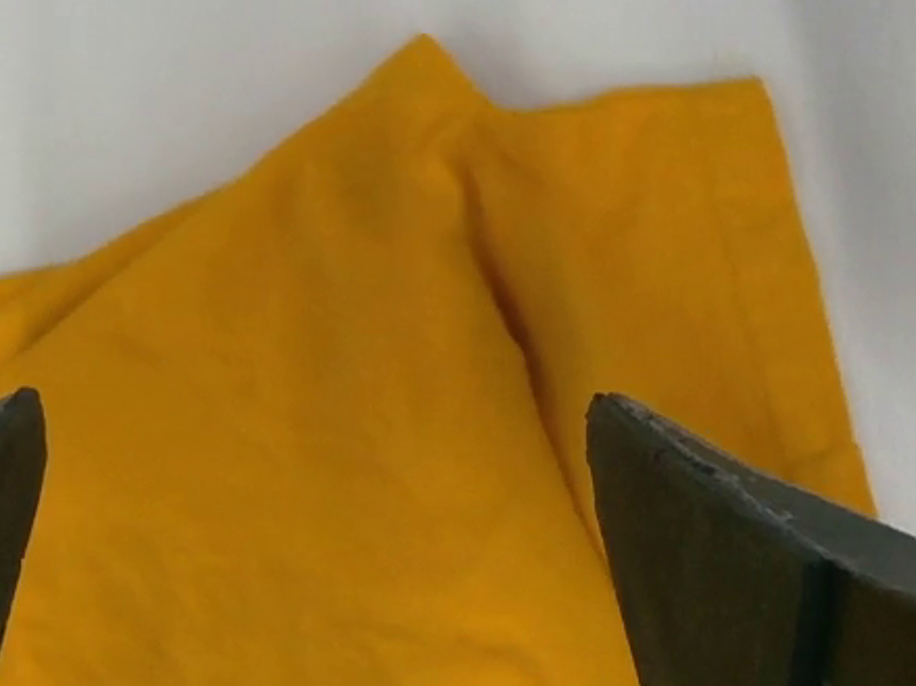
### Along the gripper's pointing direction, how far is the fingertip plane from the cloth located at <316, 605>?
about 0.018 m

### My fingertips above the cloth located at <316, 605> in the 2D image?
yes

